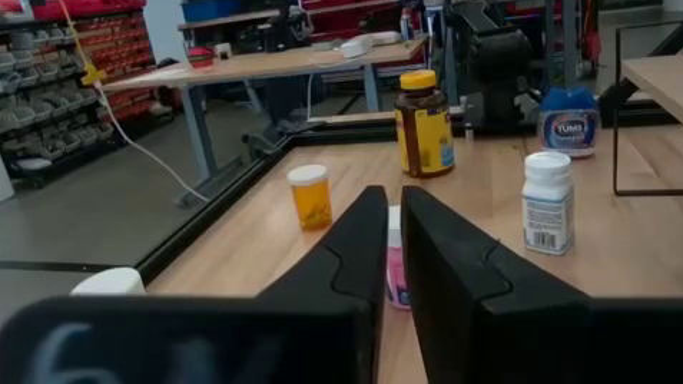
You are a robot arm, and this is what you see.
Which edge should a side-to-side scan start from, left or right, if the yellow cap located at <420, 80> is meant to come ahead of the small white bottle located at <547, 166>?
Left.
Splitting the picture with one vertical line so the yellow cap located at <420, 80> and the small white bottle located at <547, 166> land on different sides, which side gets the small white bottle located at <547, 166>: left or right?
Right.
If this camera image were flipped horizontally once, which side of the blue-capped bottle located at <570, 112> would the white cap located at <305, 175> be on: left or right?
Right.
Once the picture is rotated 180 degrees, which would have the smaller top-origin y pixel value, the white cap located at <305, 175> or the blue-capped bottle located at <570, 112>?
The white cap.
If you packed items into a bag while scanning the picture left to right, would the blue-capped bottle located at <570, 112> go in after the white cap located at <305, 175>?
Yes.
